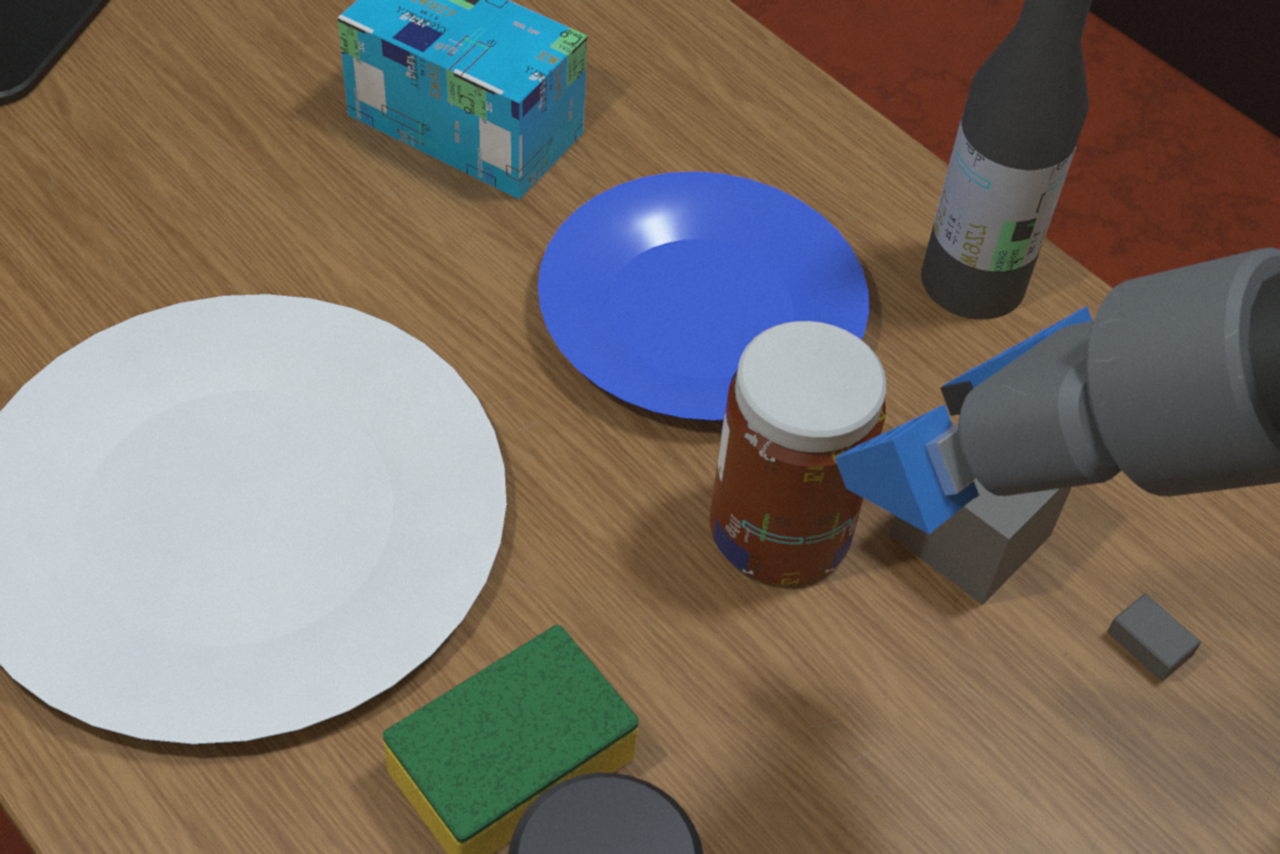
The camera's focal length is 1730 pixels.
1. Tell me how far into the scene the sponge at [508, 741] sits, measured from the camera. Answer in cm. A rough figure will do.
75
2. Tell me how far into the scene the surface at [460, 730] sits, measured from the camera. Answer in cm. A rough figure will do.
75
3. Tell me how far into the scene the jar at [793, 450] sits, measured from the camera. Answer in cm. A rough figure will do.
77
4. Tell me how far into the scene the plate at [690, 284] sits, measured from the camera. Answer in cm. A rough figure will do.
96
